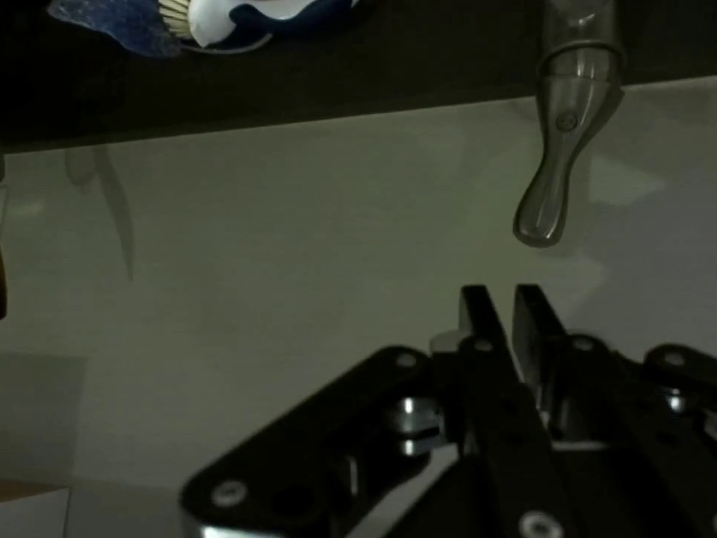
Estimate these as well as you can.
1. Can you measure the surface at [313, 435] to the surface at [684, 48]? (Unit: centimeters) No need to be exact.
40 cm
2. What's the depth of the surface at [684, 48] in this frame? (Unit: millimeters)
362 mm
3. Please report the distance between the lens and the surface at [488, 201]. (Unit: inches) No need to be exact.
17 in
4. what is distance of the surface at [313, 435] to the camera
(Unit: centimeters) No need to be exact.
10 cm
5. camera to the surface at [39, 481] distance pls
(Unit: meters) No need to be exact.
0.52 m
